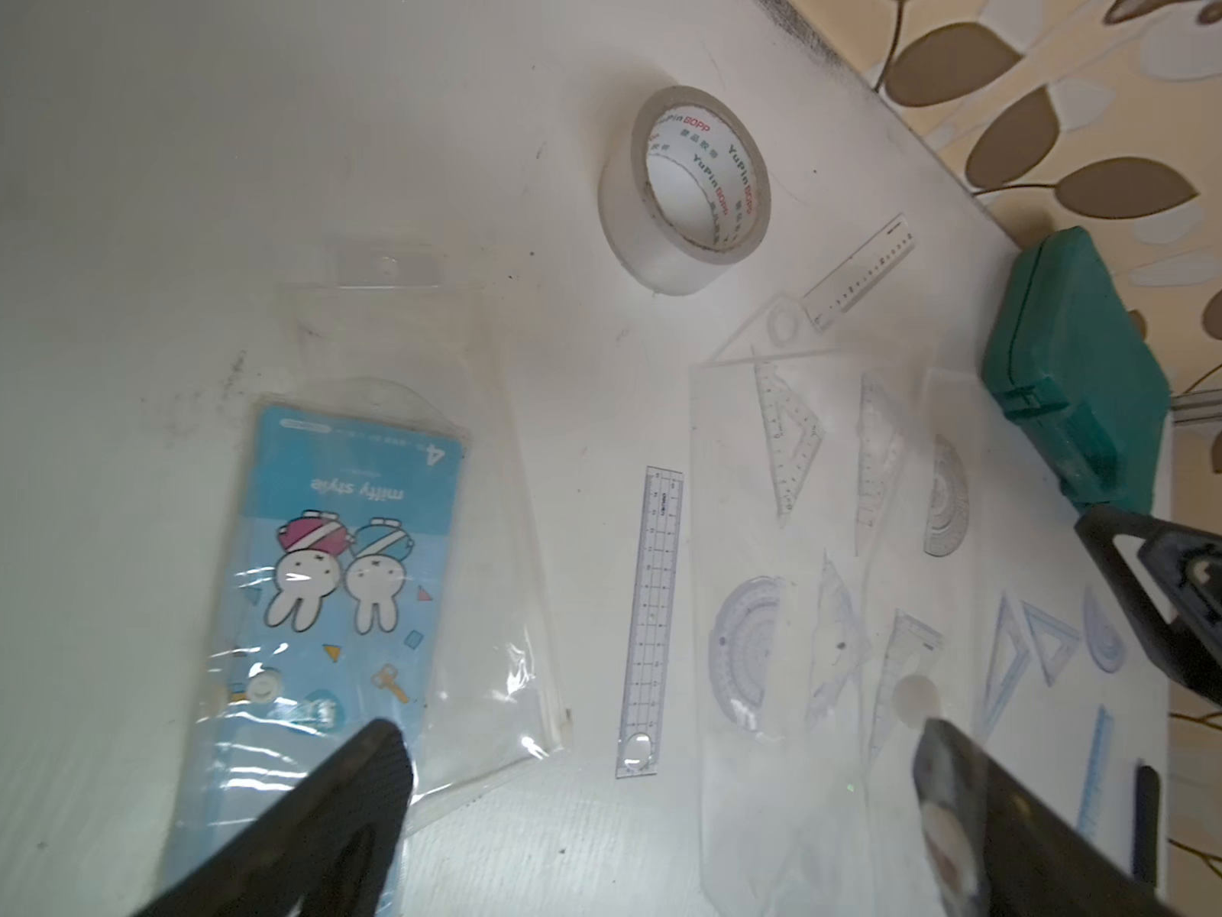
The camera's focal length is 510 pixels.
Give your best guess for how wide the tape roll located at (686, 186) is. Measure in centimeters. 10.5
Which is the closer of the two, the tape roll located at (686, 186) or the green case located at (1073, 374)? tape roll
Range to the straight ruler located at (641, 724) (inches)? 11.3
